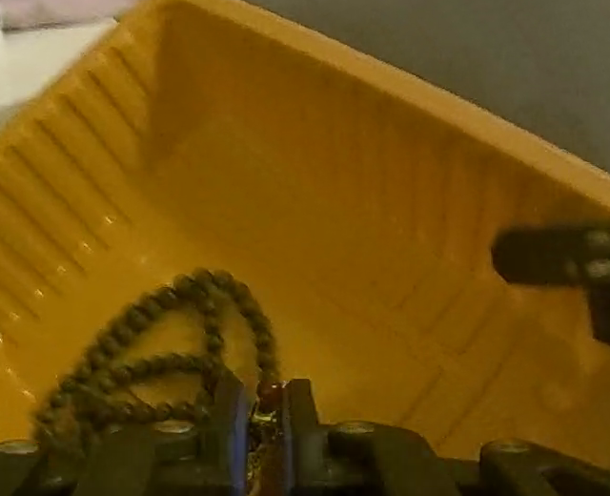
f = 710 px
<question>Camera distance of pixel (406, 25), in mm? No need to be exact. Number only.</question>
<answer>338</answer>
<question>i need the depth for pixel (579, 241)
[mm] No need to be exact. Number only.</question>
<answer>204</answer>
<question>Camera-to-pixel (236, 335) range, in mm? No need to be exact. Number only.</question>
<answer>284</answer>
